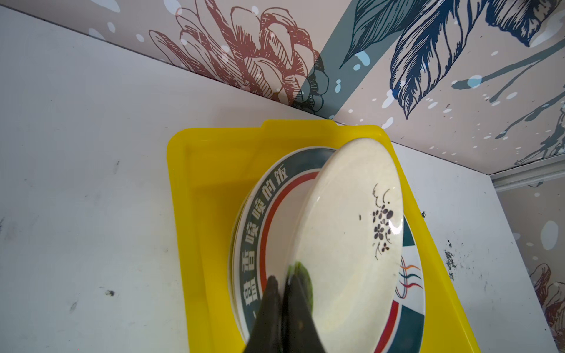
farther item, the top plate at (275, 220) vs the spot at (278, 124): the spot at (278, 124)
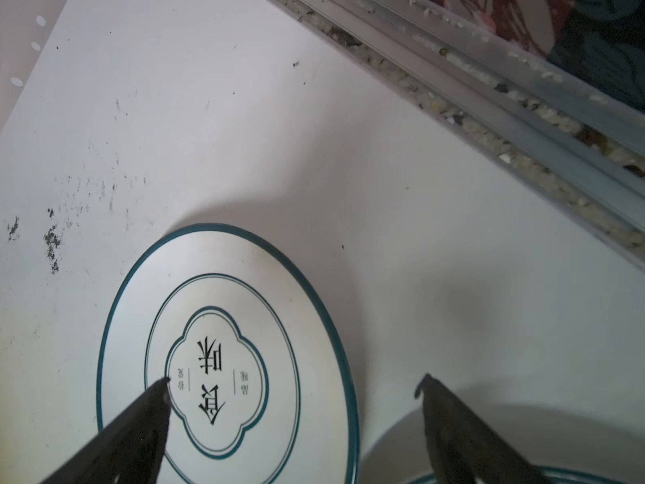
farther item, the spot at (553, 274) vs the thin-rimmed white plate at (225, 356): the thin-rimmed white plate at (225, 356)
